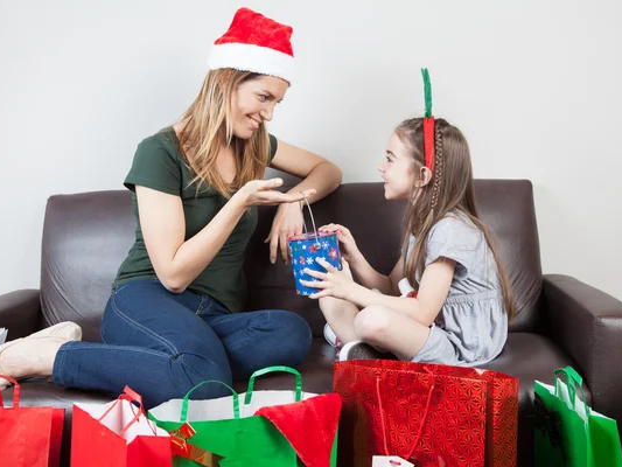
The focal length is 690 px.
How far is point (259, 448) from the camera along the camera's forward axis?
1338 mm

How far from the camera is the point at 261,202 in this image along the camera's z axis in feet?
5.53

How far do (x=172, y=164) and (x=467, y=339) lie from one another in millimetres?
878

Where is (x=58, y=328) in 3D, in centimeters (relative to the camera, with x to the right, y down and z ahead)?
(-67, 25, 185)

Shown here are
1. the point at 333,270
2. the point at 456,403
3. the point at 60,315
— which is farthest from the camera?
the point at 60,315

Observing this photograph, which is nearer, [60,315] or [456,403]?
[456,403]

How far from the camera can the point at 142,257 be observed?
6.14ft

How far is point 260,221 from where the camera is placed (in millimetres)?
2180

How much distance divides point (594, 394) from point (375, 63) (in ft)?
4.19

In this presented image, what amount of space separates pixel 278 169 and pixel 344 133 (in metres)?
0.31

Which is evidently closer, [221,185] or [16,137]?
[221,185]

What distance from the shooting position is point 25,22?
2.41 m

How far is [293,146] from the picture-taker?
222 centimetres

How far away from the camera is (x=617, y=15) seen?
2261 millimetres

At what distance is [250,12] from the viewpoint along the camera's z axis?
6.33 feet

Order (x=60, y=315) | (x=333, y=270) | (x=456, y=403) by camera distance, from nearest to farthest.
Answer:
(x=456, y=403) → (x=333, y=270) → (x=60, y=315)

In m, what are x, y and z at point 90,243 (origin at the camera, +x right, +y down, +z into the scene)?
(-0.69, 0.03, 2.19)

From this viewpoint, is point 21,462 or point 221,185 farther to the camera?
point 221,185

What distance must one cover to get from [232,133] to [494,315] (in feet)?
2.81

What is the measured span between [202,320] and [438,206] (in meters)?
0.68

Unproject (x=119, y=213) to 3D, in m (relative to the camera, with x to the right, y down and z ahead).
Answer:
(-0.60, -0.06, 2.20)

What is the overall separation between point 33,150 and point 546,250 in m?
1.81

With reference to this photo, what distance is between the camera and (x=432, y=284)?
1.73 metres
